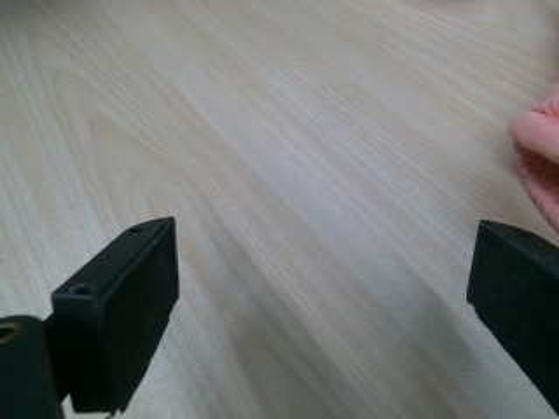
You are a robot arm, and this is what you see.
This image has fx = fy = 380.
<question>For this photo, is point (179, 365) or point (533, 20) closer to the camera?</question>
<answer>It looks like point (179, 365) is nearer.</answer>
<question>Next, the distance between point (105, 131) and point (4, 187). Use centimeters.</question>
<answer>Roughly 4.6 cm in a straight line.</answer>
<question>Which of these is closer to the viewer: point (140, 304) or point (355, 398)?</question>
<answer>It looks like point (140, 304) is nearer.</answer>
<question>How far away from the viewer does point (4, 187) sit (centimeters)?</question>
<answer>It's about 15.7 cm away.</answer>
<question>Work out how far point (82, 339) is from the camera's viewpoint. Use centimeters.</question>
<answer>Roughly 6.1 cm from the viewpoint.</answer>
